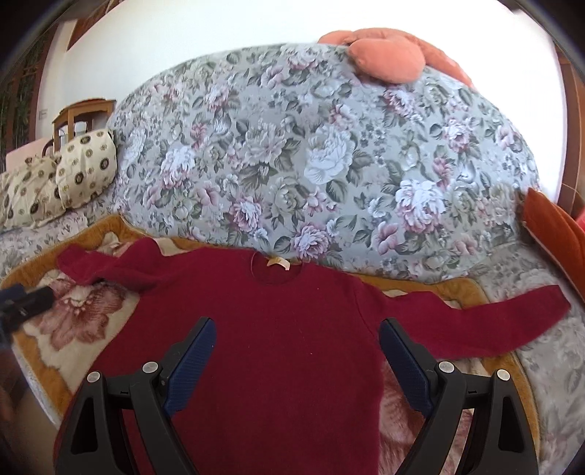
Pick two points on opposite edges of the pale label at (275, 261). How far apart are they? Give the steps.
Physical size: about 4.7 cm
Endpoints: (268, 260), (290, 265)
Apparent size = sqrt((290 - 268)^2 + (265 - 260)^2) = 23 px
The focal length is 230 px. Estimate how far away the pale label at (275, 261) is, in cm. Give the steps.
Depth = focal length * physical size / apparent size = 230 * 4.7 / 23 = 47.0 cm
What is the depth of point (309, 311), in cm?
33.5
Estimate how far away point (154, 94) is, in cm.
46.4
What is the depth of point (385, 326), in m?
0.104
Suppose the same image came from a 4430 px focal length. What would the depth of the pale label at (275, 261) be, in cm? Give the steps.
Depth = focal length * physical size / apparent size = 4430 * 4.7 / 23 = 905.3 cm
